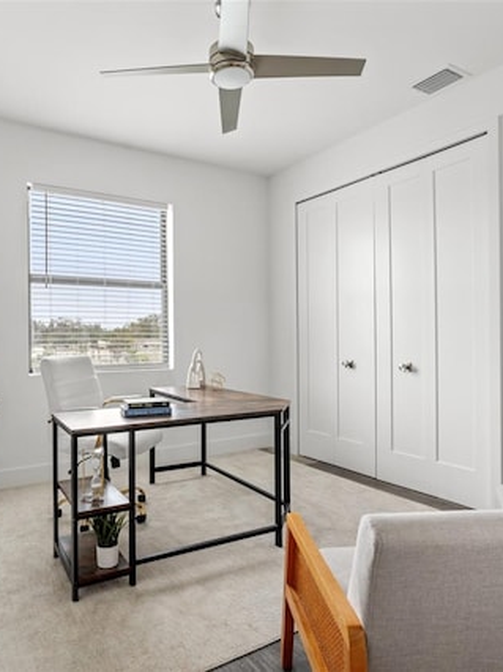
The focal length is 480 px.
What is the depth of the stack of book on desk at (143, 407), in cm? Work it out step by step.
Edges: (121, 408), (171, 406)
Real size ≈ 26.1 cm
Size in the image = √((171 − 121)² + (408 − 406)²) = 50 px
Depth = focal length × real size ÷ size in the image = 480 × 26.1 ÷ 50 = 250.6 cm
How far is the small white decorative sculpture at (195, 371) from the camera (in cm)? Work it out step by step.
Edges: (195, 348), (195, 389)
Real size ≈ 31.7 cm
Size in the image = 389 − 348 = 41 px
Depth = focal length × real size ÷ size in the image = 480 × 31.7 ÷ 41 = 371.1 cm
